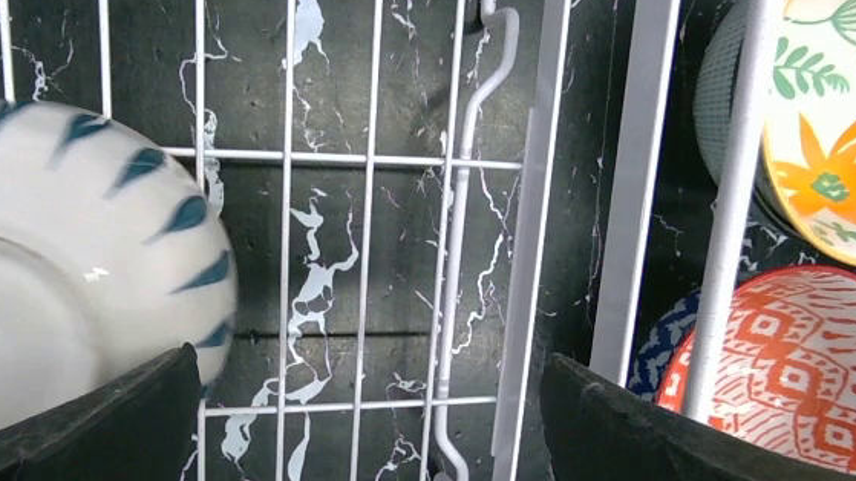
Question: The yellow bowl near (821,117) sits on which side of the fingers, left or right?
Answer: Right.

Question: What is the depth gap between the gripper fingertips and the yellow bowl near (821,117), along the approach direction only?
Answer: Around 12.5 cm.

